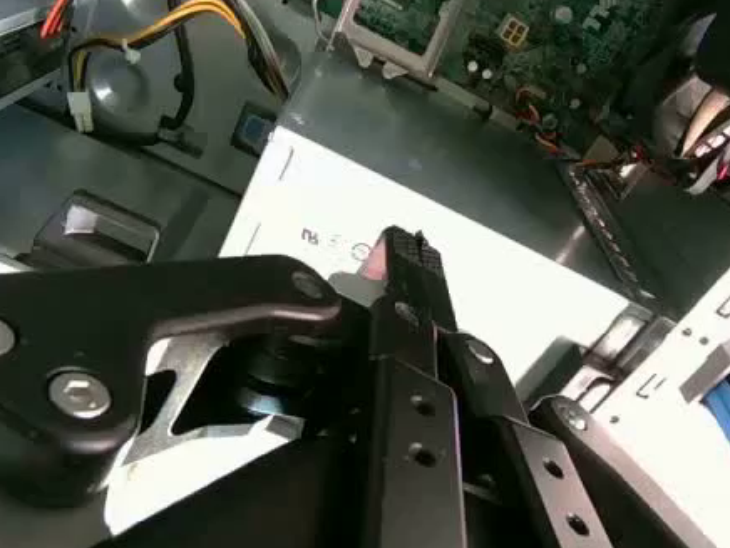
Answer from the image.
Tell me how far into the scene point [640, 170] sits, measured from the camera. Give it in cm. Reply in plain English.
The distance from the camera to point [640, 170] comes out to 29.8 centimetres.
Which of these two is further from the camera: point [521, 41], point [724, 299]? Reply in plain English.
In terms of distance to the camera, between point [521, 41] and point [724, 299] the larger belongs to point [521, 41].
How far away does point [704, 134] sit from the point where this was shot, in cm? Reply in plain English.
Seen from the camera, point [704, 134] lies at a depth of 22.9 centimetres.
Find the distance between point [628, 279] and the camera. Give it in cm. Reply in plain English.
Point [628, 279] sits 23.5 centimetres from the camera.
